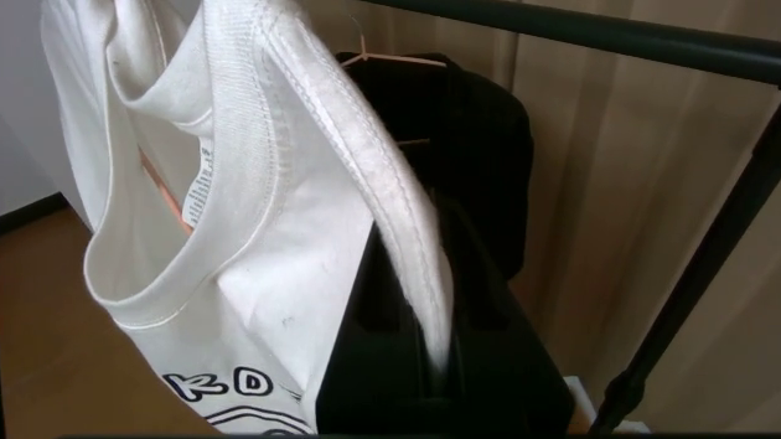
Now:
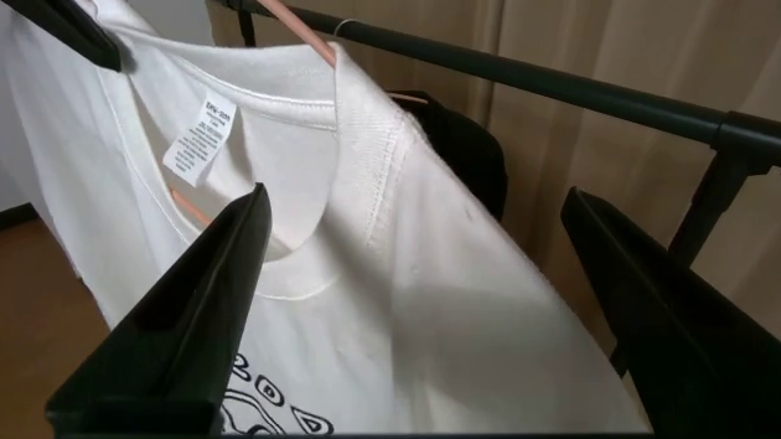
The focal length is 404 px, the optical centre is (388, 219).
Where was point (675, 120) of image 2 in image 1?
[734, 60]
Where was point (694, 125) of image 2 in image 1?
[760, 64]
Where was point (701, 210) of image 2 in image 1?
[761, 166]
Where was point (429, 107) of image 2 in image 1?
[448, 70]
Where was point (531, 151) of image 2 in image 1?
[557, 116]
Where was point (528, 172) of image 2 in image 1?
[555, 139]
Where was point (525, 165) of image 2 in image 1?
[551, 131]
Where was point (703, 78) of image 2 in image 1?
[758, 24]
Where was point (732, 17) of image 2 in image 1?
out of view
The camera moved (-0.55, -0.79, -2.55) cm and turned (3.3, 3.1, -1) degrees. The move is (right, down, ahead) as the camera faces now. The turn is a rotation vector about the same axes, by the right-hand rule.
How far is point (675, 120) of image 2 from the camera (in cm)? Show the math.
Same point in image 1: (734, 60)
Lens distortion: small
Without the rotation = (734, 60) rotated by (-3.3, -3.1, 1) degrees = (694, 98)
Parallax in y = 98 − 120 = -22 px
Pixels from centre = 98 − 219 = -121 px
Depth = (focal length × move down − pixels from centre × move ahead) ÷ parallax = (404 × (-0.79) − (-121) × (-2.55)) ÷ (-22) = (-319.16 − 308.55) ÷ (-22) = -627.71 ÷ (-22) = 28.5 cm
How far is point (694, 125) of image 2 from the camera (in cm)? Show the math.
Same point in image 1: (760, 64)
Lens distortion: small
Without the rotation = (760, 64) rotated by (-3.3, -3.1, 1) degrees = (717, 102)
Parallax in x = 717 − 694 = 23 px
Pixels from centre = 717 − 388 = 329 px
Depth = (focal length × move right − pixels from centre × move ahead) ÷ parallax = (404 × (-0.55) − 329 × (-2.55)) ÷ 23 = (-222.2 − (-838.95)) ÷ 23 = 616.75 ÷ 23 = 26.8 cm
